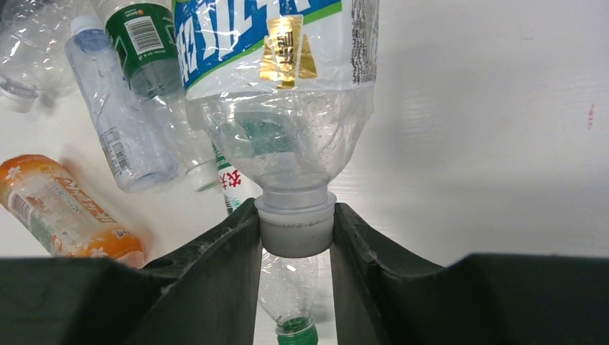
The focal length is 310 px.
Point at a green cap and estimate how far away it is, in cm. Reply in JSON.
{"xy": [296, 330], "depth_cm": 23.9}
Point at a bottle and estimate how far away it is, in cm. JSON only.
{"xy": [64, 218], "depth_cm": 30.3}
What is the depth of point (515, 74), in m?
0.217
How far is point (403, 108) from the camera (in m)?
0.244
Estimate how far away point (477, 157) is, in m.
0.227
